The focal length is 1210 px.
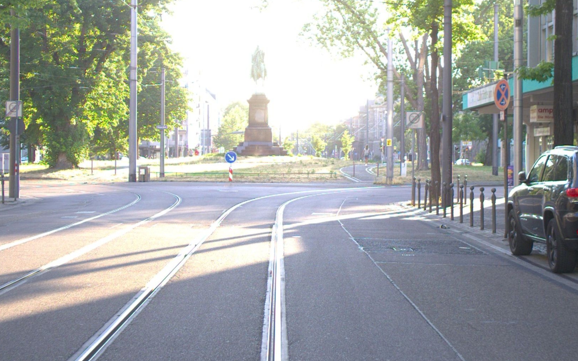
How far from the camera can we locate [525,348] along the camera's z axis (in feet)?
33.2

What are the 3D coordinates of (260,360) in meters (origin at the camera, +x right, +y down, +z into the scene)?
(-0.22, 1.37, 9.28)

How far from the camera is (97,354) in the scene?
30.8 feet

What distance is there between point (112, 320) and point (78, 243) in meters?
9.68

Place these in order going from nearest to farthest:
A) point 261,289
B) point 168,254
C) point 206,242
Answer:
point 261,289, point 168,254, point 206,242

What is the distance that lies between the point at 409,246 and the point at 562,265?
4.50 metres

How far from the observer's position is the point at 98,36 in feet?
260

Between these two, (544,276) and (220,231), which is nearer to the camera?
(544,276)

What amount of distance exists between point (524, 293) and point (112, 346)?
6093 mm

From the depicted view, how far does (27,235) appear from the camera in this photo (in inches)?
909

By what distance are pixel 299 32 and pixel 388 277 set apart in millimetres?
61998

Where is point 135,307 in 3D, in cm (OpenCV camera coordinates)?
(-158, 129, 1242)

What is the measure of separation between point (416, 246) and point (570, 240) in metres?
4.79

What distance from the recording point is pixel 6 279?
49.2ft

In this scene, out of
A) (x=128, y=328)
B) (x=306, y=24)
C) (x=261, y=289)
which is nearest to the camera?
(x=128, y=328)

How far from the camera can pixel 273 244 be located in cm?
2152

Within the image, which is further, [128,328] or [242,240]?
[242,240]

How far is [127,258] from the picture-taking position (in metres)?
18.0

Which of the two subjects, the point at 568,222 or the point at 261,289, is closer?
the point at 261,289

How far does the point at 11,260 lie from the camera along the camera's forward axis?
17591mm

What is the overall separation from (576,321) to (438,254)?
7985 millimetres

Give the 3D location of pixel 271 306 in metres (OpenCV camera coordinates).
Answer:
(-0.18, 1.31, 12.67)

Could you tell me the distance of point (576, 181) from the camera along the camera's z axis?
16706mm
